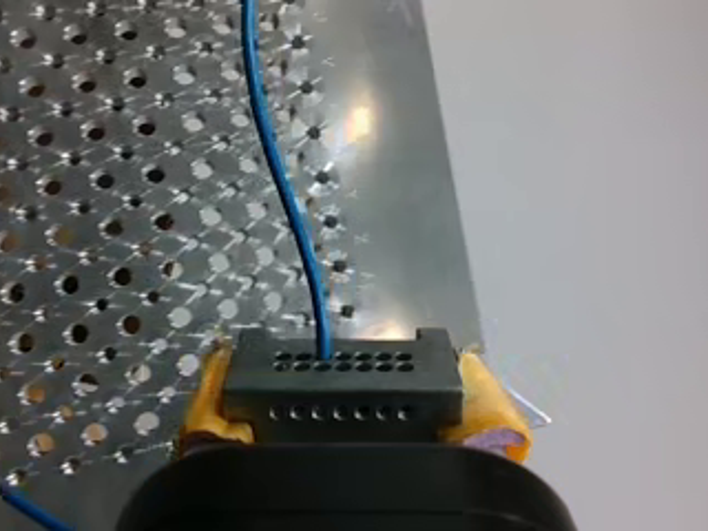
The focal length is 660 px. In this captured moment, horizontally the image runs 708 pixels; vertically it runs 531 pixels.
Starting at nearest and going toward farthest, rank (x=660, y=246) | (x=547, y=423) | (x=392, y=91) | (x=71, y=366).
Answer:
(x=71, y=366) → (x=392, y=91) → (x=547, y=423) → (x=660, y=246)

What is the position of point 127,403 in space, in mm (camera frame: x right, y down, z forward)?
(-91, 55, 263)

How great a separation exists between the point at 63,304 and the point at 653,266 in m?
0.284

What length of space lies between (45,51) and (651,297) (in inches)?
12.03

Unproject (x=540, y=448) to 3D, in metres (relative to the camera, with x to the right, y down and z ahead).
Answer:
(0.091, 0.089, 0.325)

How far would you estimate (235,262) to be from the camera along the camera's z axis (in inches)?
11.00

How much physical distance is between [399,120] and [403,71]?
0.075 feet

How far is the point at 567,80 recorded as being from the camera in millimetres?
343

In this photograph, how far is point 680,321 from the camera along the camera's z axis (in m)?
0.352

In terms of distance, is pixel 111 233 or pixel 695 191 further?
pixel 695 191

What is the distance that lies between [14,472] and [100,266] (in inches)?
3.35

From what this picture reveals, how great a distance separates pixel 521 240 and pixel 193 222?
0.158 meters

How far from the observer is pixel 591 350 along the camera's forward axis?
33.6cm

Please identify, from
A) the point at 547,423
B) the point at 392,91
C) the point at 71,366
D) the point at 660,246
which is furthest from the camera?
the point at 660,246

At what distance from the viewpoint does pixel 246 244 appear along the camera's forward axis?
0.923 feet

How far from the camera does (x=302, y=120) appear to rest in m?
0.293

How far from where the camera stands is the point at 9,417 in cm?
25.1

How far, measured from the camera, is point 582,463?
33.0cm

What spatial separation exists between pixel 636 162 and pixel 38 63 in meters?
0.286

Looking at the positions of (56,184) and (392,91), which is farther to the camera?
(392,91)

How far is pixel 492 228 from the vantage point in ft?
1.067

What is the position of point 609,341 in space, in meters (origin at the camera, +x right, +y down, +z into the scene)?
(0.128, 0.038, 0.339)
